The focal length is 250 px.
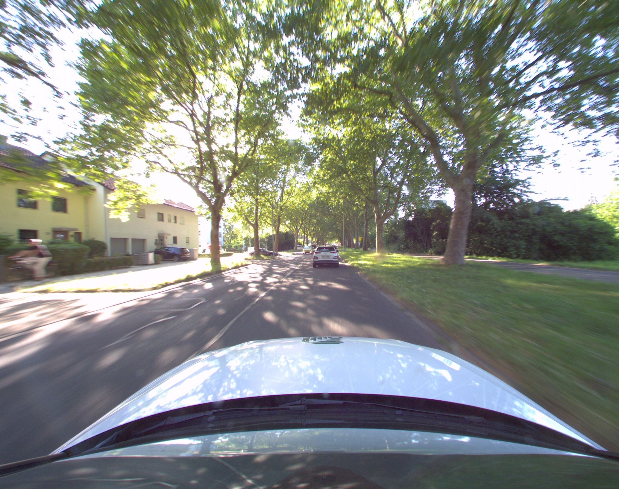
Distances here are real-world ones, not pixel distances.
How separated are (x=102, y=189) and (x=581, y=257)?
3771 cm

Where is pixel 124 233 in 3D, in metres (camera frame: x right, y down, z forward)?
(-17.92, -1.08, 24.78)

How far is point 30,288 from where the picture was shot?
956 cm

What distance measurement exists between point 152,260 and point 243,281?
14682 millimetres

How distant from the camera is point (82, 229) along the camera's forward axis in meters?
22.2

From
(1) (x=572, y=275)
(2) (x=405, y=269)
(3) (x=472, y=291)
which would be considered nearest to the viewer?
(3) (x=472, y=291)

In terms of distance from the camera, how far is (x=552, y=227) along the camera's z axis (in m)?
17.7

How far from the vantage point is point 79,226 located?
21905 millimetres

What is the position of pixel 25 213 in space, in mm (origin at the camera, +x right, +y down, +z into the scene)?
(-19776, -2155, 18081)

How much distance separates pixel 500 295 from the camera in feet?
18.4

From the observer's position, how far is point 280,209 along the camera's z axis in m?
41.6

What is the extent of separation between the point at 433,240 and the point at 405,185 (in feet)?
44.4

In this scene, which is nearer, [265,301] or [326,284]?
[265,301]

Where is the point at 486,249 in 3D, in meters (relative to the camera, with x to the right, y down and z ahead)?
(14.56, 0.45, 19.73)

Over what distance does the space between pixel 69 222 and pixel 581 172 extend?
34867 millimetres

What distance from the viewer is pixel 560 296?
506 cm

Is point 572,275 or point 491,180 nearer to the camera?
point 572,275

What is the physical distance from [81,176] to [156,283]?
14.4 ft

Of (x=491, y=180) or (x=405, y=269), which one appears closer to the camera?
(x=405, y=269)

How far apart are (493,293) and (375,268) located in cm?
724

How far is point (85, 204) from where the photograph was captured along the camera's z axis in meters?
22.5

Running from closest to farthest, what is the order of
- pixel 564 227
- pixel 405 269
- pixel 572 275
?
pixel 572 275
pixel 405 269
pixel 564 227

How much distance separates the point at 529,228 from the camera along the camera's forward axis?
18.4 metres
